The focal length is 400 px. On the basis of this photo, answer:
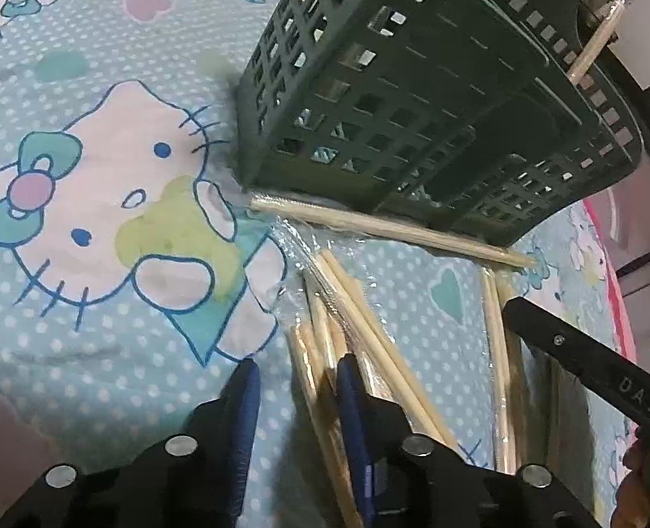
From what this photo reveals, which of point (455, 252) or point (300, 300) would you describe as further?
point (455, 252)

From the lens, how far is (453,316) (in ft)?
0.590

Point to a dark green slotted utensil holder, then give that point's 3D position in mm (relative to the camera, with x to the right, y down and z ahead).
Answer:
(426, 83), at (33, -57, 113)

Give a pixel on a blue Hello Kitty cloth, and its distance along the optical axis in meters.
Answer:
(2, 191), 0.093 meters

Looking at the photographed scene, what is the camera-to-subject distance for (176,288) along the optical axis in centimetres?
11.4

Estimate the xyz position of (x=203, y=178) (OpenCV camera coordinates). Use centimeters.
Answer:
(-4.4, -3.2, 13.8)

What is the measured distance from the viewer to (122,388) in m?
0.093

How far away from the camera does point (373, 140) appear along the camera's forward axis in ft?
0.448

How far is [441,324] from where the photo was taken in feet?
0.567

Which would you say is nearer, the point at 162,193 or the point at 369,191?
the point at 162,193

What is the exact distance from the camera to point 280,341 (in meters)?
0.127

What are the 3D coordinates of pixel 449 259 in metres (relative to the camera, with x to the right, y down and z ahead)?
(0.064, -0.003, 0.197)

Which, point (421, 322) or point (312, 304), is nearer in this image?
point (312, 304)

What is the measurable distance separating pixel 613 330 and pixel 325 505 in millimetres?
373

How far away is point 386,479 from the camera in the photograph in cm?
6.7

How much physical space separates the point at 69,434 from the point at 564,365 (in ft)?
0.661

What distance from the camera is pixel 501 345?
191 mm

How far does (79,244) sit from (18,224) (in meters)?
0.022

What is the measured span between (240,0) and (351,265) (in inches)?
7.49
